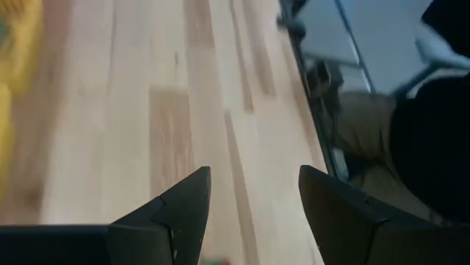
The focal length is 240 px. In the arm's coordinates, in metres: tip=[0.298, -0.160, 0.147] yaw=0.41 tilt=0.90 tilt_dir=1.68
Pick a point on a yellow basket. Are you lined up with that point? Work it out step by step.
Yellow basket: at (18, 80)
Where the gripper would land if it went straight down: (192, 224)
Offset right in the image ≈ -0.161 m
Offset up in the image ≈ 0.095 m
Image right, in the arm's axes = (cos(yaw), sin(yaw)) = (cos(0.41), sin(0.41)) = (0.917, 0.399)
Image up, in the arm's axes = (-sin(yaw), cos(yaw)) = (-0.399, 0.917)
Move = offset right × image right + offset up × image up = -0.161 × (0.917, 0.399) + 0.095 × (-0.399, 0.917) = (-0.186, 0.023) m
Target = tip + move = (0.298, -0.160) + (-0.186, 0.023) = (0.112, -0.137) m
Length of the move = √((-0.186)² + 0.023²) = 0.187 m
Lined up (within 0.02 m)? 0.187 ≥ 0.02, so no
